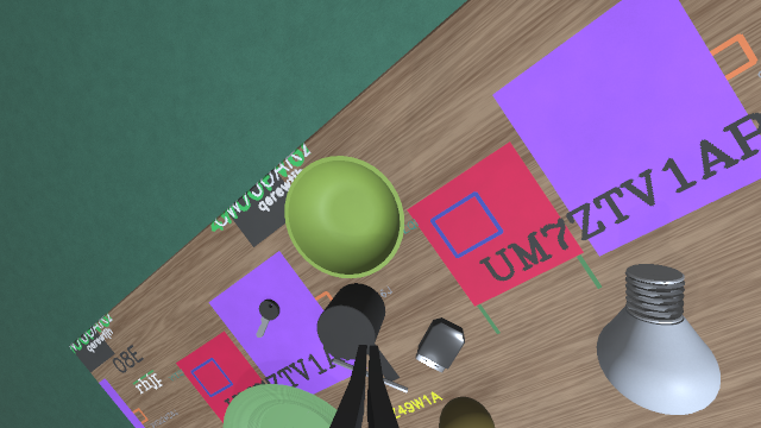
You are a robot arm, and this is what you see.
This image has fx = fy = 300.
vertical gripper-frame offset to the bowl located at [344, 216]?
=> Up by 5.5 centimetres
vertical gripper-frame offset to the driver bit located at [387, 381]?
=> Down by 9.2 centimetres
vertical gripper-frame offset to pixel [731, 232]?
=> Up by 5.2 centimetres
